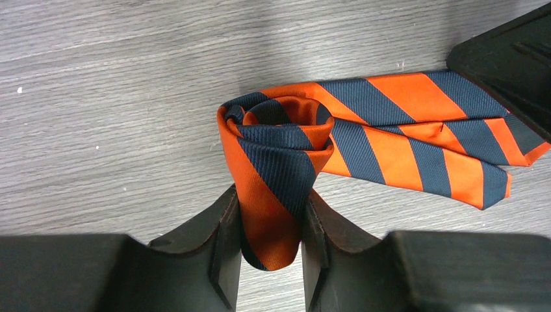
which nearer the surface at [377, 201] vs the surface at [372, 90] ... surface at [372, 90]
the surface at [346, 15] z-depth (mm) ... 150
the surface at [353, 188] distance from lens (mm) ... 196
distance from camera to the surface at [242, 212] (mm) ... 117
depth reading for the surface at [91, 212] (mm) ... 180
